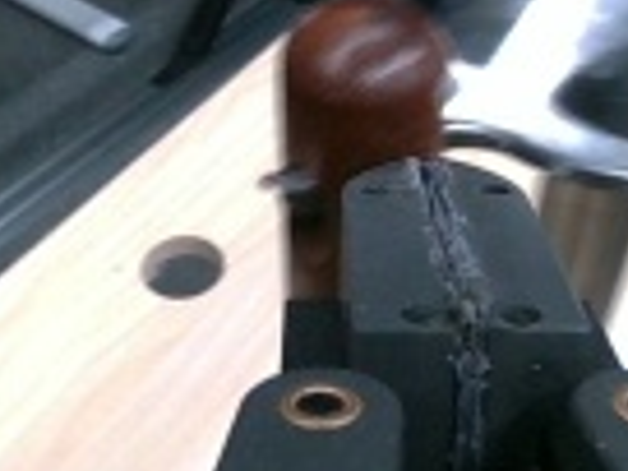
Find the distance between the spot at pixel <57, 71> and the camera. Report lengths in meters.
1.794 meters
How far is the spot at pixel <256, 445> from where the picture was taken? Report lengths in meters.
0.067 meters
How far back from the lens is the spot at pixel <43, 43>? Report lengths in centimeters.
184.0 centimeters
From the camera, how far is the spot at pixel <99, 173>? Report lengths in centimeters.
163.0 centimeters
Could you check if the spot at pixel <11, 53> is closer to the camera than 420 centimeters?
Yep
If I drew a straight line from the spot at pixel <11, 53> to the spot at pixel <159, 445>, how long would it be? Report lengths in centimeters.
144.7 centimeters
